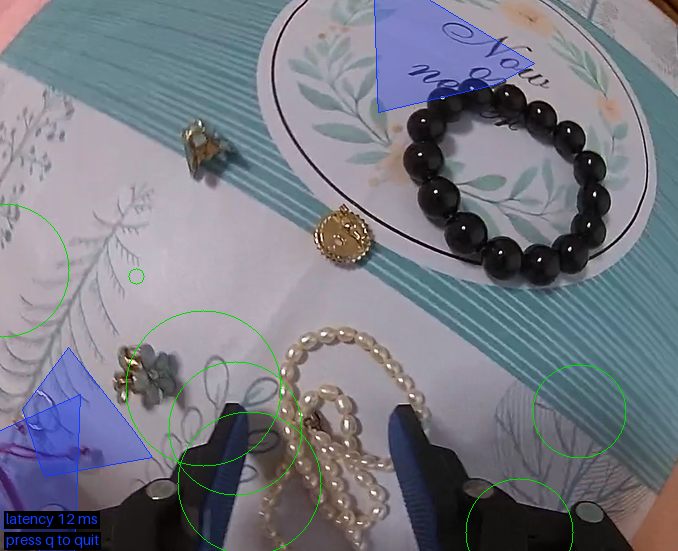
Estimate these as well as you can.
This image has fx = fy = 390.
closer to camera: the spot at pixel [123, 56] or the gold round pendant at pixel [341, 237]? Going with the gold round pendant at pixel [341, 237].
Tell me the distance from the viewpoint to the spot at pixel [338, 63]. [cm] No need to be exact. Close to 16 centimeters.
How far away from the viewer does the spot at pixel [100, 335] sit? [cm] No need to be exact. The camera is 13 centimeters from the spot at pixel [100, 335].
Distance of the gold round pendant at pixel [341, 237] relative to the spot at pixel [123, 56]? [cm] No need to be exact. That's roughly 16 centimeters.
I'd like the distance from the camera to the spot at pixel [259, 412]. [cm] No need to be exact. 12 centimeters, roughly.
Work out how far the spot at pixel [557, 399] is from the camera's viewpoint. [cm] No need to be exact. Roughly 12 centimeters.
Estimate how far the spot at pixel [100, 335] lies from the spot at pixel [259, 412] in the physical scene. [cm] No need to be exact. Around 7 centimeters, point to point.
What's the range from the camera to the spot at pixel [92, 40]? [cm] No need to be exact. 17 centimeters or so.
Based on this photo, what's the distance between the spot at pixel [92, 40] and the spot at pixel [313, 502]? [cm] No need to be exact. Around 27 centimeters, point to point.
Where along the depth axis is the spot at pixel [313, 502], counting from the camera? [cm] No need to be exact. Somewhere near 12 centimeters.
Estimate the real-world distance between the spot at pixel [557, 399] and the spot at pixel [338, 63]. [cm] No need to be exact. Approximately 17 centimeters.
